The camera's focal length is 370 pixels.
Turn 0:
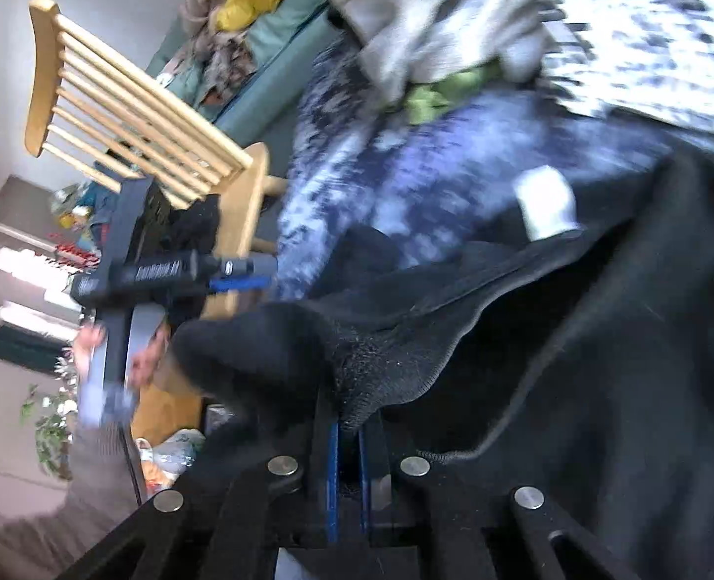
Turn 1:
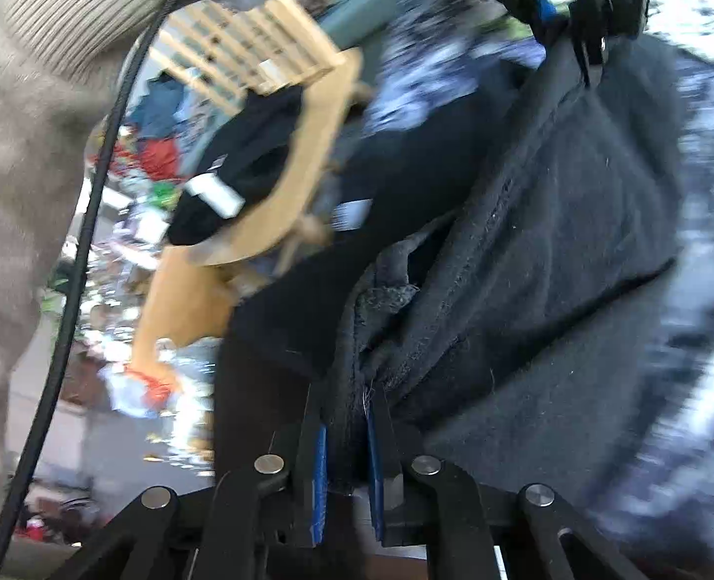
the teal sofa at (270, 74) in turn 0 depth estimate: 31.0 inches
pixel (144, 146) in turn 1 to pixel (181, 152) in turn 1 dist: 9.6 inches
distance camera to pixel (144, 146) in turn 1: 62.3 inches
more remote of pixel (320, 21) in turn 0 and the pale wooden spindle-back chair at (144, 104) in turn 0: Pixel (320, 21) in turn 0
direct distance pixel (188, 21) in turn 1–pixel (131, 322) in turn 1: 32.7 inches
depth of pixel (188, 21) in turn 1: 20.2 inches
